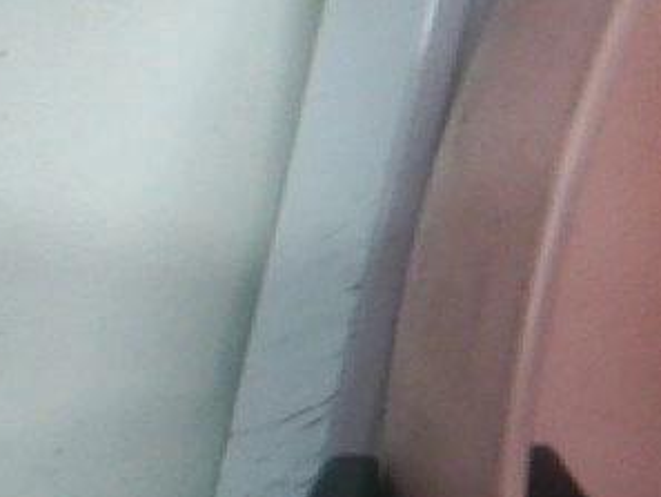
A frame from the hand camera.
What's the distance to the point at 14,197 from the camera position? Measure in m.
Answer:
0.180 m
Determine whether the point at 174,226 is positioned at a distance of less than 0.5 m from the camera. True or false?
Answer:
true
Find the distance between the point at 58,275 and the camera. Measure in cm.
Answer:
18.4 cm
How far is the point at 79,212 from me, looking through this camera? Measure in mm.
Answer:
186 mm
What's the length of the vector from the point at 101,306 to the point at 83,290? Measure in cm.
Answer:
0.4 cm
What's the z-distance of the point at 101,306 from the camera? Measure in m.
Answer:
0.188 m
